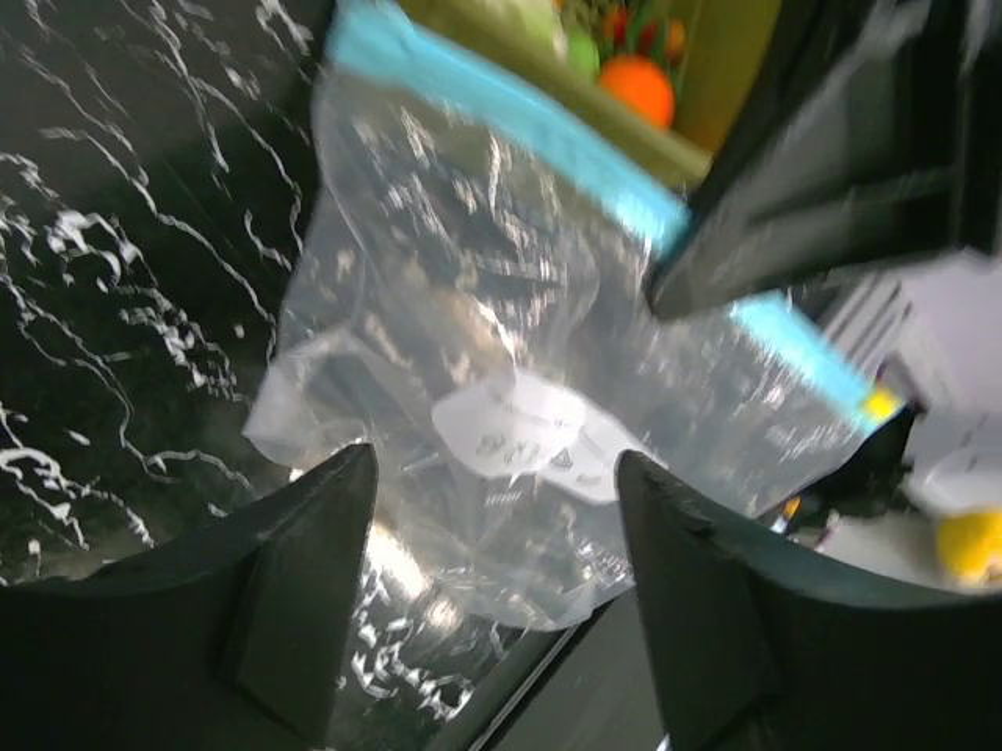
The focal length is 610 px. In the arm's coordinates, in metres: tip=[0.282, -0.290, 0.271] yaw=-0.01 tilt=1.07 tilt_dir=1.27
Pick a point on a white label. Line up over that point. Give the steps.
White label: at (517, 423)
Where the gripper would land: (299, 457)
Gap right in the picture ≈ 0.032 m
Gap up in the picture ≈ 0.012 m
Picture right, in the arm's axes = (cos(yaw), sin(yaw)) = (cos(-0.01), sin(-0.01)) = (1.000, -0.010)
Picture up, in the arm's axes = (-sin(yaw), cos(yaw)) = (0.010, 1.000)
Move = gap right * picture right + gap up * picture up = 0.032 * (1.000, -0.010) + 0.012 * (0.010, 1.000) = (0.032, 0.012) m
New position = tip + move = (0.282, -0.290) + (0.032, 0.012) = (0.314, -0.278) m
Length of the move = sqrt(0.032^2 + 0.012^2) = 0.034 m
Lined up to begin with (within 0.02 m)? 0.034 >= 0.02, so no
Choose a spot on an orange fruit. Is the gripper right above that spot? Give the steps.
Orange fruit: at (631, 79)
Where the gripper would land: (299, 457)
Gap right in the picture ≈ 0.193 m
Gap up in the picture ≈ 0.267 m
Picture right, in the arm's axes = (cos(yaw), sin(yaw)) = (cos(-0.01), sin(-0.01)) = (1.000, -0.010)
Picture up, in the arm's axes = (-sin(yaw), cos(yaw)) = (0.010, 1.000)
Move = gap right * picture right + gap up * picture up = 0.193 * (1.000, -0.010) + 0.267 * (0.010, 1.000) = (0.196, 0.265) m
New position = tip + move = (0.282, -0.290) + (0.196, 0.265) = (0.478, -0.025) m
Length of the move = sqrt(0.196^2 + 0.265^2) = 0.330 m
Lined up (within 0.02 m)? 0.330 >= 0.02, so no
